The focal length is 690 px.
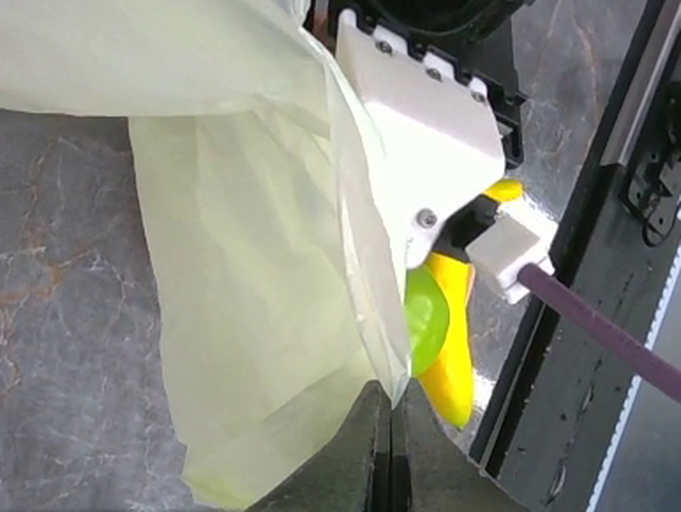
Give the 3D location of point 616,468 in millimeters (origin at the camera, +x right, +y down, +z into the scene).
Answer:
(239, 184, 569)

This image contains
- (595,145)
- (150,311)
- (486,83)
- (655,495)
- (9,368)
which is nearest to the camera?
(486,83)

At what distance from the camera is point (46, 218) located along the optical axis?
330 millimetres

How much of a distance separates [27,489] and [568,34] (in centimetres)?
47.0

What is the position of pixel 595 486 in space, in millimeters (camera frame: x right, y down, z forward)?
(214, 194, 553)

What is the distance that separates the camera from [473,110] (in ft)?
0.731

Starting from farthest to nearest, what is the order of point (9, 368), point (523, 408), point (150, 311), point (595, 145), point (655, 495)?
point (655, 495) > point (595, 145) > point (523, 408) > point (150, 311) > point (9, 368)

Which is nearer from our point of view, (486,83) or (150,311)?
(486,83)

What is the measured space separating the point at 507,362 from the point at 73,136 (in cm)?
33.6

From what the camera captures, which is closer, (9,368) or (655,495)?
(9,368)

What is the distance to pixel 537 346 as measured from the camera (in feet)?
1.717

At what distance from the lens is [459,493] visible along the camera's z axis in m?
0.084

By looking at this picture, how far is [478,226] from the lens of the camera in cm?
21.7

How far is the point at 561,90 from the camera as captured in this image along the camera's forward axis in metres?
0.525

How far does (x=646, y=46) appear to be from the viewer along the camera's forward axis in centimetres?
58.5

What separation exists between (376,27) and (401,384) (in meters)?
0.133

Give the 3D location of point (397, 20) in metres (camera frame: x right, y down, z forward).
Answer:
(0.019, -0.075, 0.227)

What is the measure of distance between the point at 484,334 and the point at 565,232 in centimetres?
12.1

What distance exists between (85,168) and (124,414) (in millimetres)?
120

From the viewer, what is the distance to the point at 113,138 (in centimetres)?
34.6

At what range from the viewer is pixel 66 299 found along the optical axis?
1.098ft

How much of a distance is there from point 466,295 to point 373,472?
13.25 inches

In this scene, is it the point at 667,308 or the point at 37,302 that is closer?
the point at 37,302
